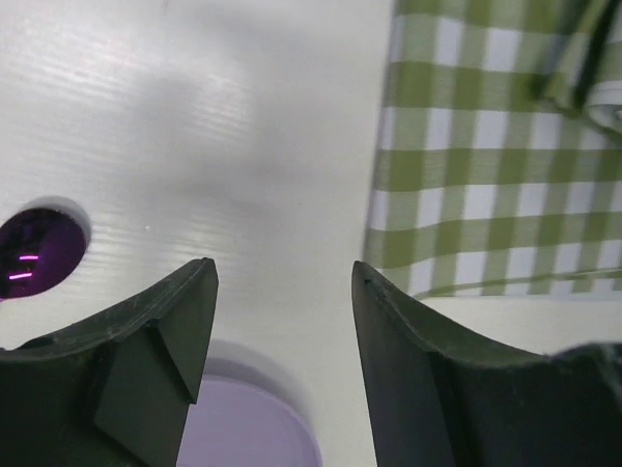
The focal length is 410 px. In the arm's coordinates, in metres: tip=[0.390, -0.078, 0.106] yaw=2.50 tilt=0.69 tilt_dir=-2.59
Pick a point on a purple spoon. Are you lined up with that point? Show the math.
Purple spoon: pixel (37, 248)
Where the gripper would land if lowered vertically: (235, 210)
Gap right in the picture ≈ -0.100 m
Gap up in the picture ≈ -0.010 m
Picture right, in the arm's axes = (cos(yaw), sin(yaw)) = (cos(2.50), sin(2.50)) = (-0.801, 0.598)
Picture up, in the arm's axes = (-sin(yaw), cos(yaw)) = (-0.598, -0.801)
Move = gap right × picture right + gap up × picture up = -0.100 × (-0.801, 0.598) + (-0.010) × (-0.598, -0.801) = (0.086, -0.052) m
Goal = tip + move = (0.390, -0.078) + (0.086, -0.052) = (0.476, -0.130) m
Length of the move = √(0.086² + (-0.052)²) = 0.100 m
Lined up (within 0.02 m)? 0.100 ≥ 0.02, so no
